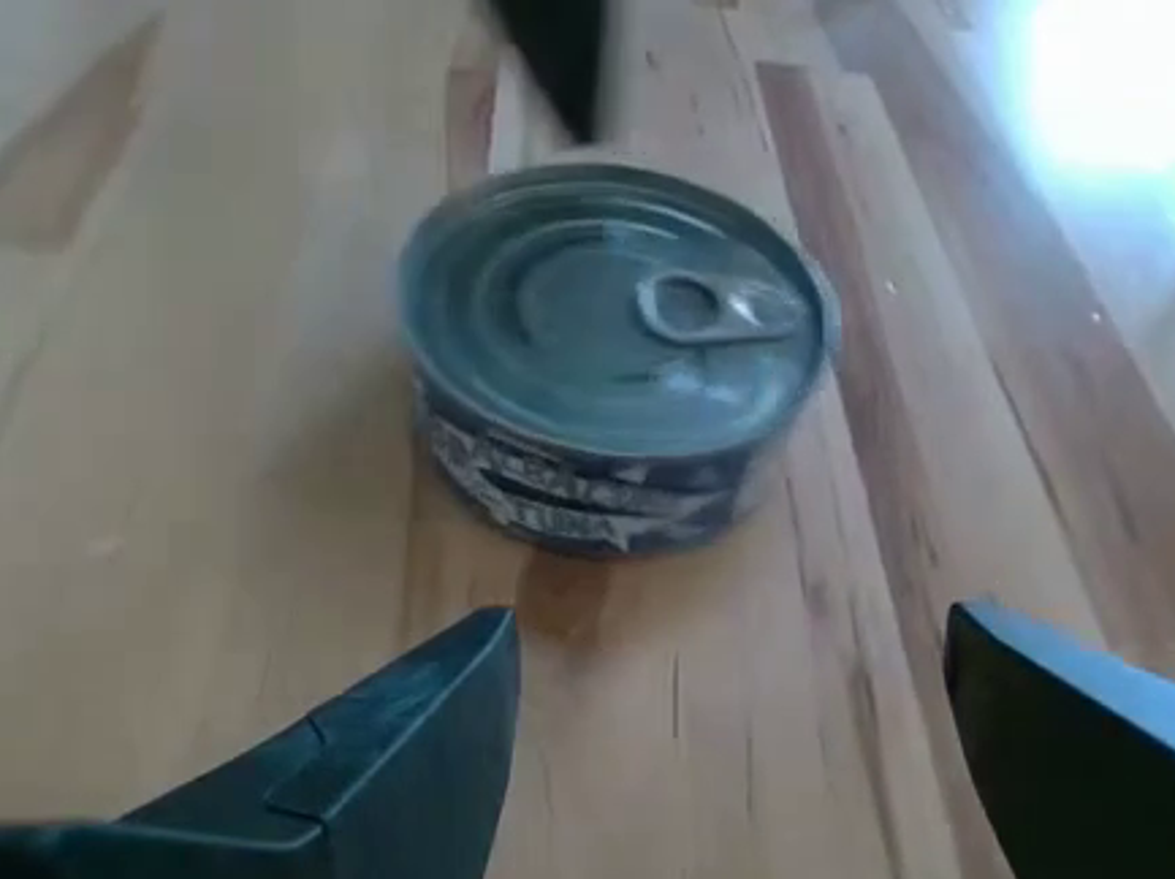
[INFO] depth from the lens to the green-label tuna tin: 17.1 cm
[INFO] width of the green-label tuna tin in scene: 7.7 cm
